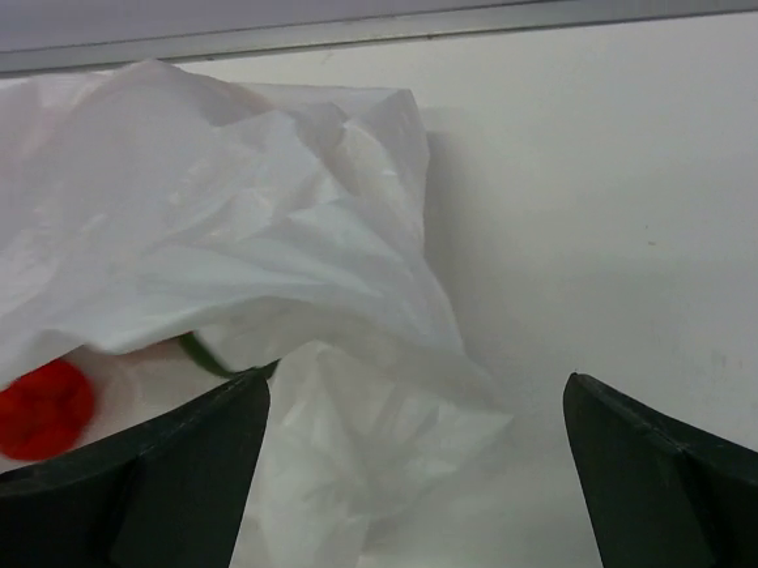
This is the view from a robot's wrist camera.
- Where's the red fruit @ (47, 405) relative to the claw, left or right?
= left
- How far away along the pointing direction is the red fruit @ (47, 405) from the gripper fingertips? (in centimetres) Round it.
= 7
